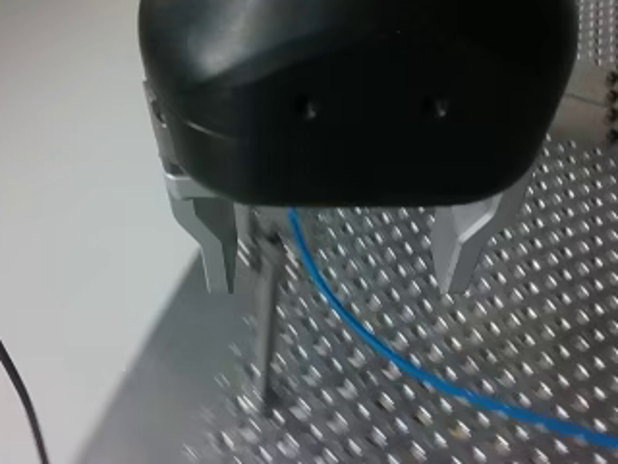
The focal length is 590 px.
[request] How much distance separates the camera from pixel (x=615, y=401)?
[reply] 0.324 m
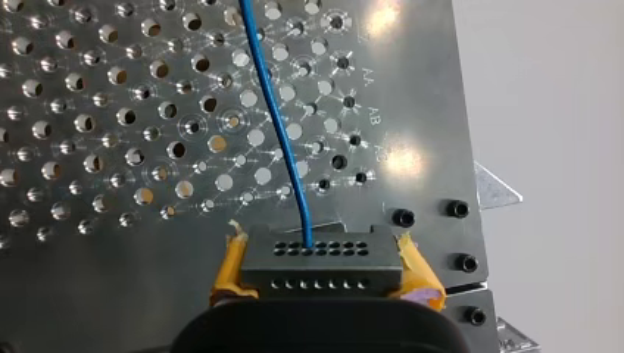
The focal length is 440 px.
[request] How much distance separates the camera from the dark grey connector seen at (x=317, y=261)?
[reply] 0.119 m
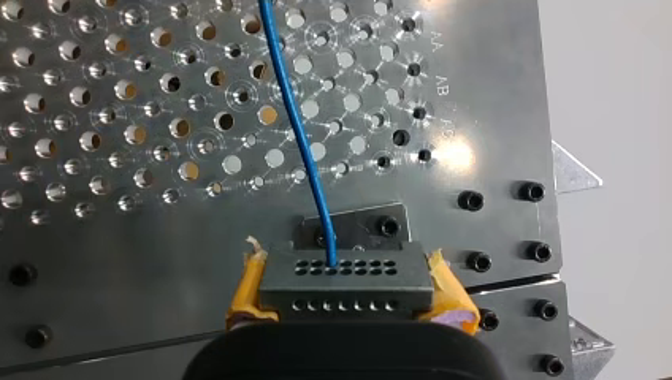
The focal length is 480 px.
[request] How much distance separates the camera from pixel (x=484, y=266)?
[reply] 0.234 m
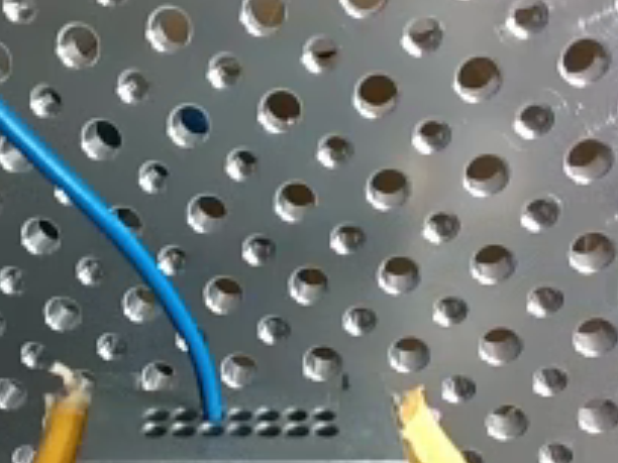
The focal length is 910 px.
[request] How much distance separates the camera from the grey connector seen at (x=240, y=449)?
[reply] 0.120 m
